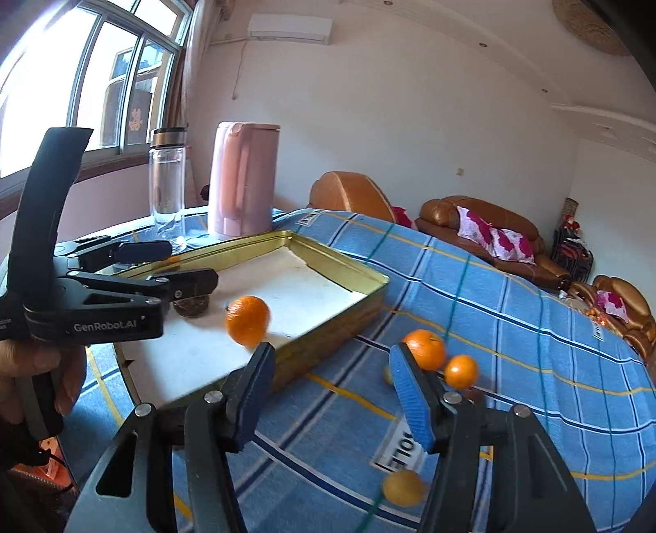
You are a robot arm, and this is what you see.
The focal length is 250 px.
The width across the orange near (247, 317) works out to 3.8cm.
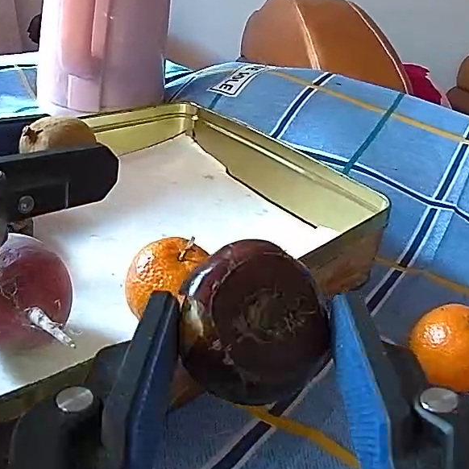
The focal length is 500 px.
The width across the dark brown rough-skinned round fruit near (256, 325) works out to 3.8cm.
